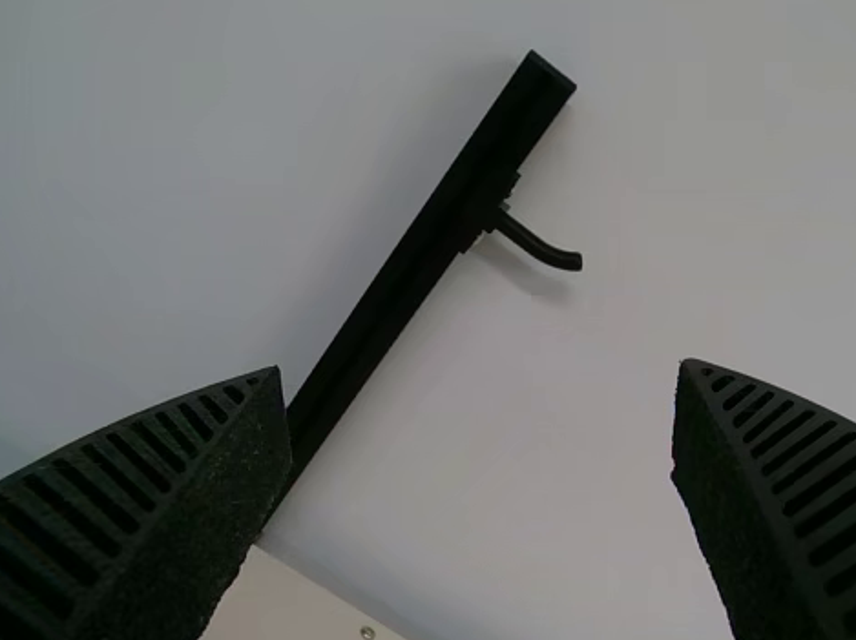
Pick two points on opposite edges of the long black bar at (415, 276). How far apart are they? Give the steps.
Real size: about 3.9 cm
Endpoints: (388, 257), (432, 287)
Size in pixels = sqrt((432 - 388)^2 + (287 - 257)^2) = 53 px
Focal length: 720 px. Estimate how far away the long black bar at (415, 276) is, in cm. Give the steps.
Distance from the camera = focal length * real size / size in pixels = 720 * 3.9 / 53 = 53.0 cm
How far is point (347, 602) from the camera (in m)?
0.628
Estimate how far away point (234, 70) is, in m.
0.533
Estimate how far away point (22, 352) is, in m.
0.620
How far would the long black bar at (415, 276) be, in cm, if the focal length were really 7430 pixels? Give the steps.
Distance from the camera = focal length * real size / size in pixels = 7430 * 3.9 / 53 = 546.7 cm
